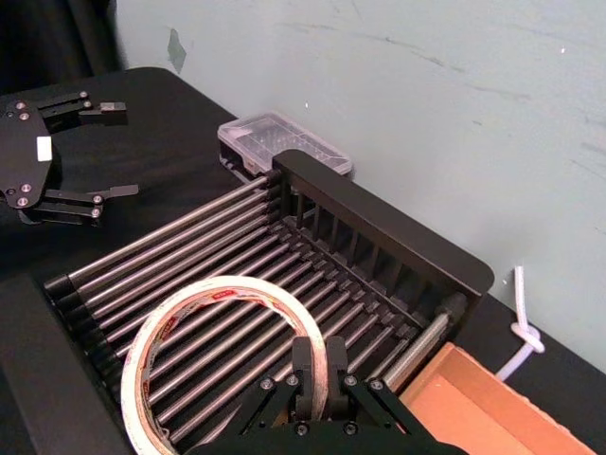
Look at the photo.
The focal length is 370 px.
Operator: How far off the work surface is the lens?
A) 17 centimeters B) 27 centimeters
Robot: B
